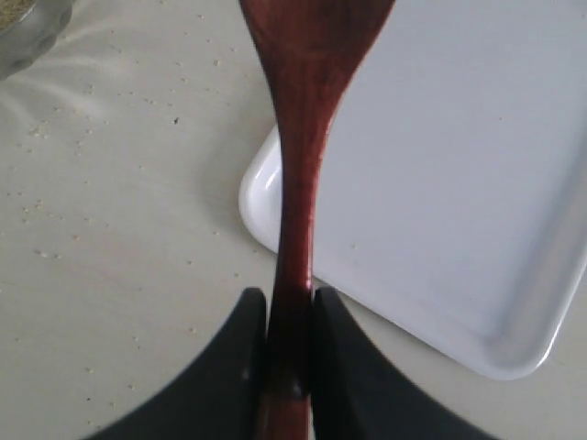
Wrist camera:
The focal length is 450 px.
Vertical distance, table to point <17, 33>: 62 mm
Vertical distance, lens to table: 266 mm
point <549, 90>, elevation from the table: 0 mm
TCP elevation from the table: 142 mm
